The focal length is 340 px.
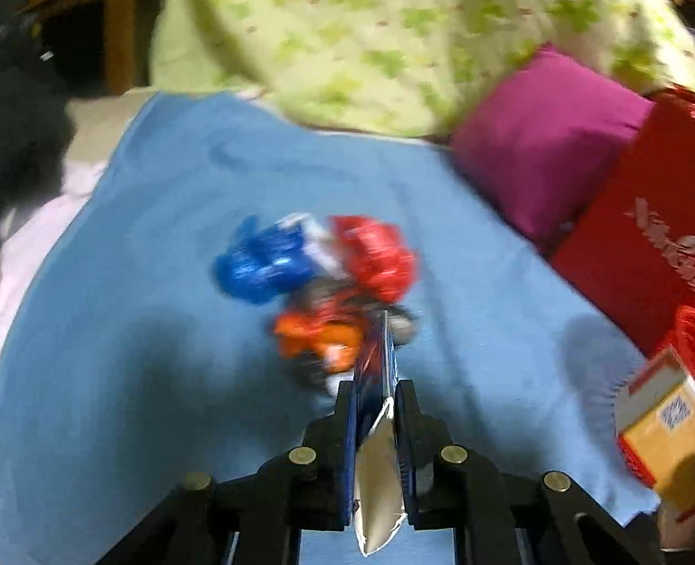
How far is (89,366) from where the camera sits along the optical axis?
0.253m

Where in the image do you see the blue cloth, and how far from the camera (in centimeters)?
[151, 312], 31.0 centimeters

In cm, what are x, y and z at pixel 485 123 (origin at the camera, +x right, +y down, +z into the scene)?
(25.8, -31.1, 56.2)

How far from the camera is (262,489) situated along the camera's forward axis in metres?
0.065

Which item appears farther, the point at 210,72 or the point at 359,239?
the point at 210,72

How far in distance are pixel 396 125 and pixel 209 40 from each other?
0.587 metres

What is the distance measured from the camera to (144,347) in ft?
0.921

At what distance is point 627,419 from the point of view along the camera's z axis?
265 millimetres

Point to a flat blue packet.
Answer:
(372,367)

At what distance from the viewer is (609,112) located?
37.1cm

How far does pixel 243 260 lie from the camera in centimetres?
31.7

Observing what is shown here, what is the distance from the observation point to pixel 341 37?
2.390 ft

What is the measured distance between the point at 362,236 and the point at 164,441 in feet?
0.822

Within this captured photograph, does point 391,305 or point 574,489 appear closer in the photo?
point 574,489

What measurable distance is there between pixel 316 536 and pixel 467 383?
19.4 centimetres

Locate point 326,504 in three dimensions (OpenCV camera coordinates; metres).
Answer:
(-0.006, 0.051, 0.066)

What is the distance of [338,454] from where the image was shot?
8.0 cm

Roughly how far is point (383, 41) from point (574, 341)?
845 mm

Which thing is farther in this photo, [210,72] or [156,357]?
[210,72]
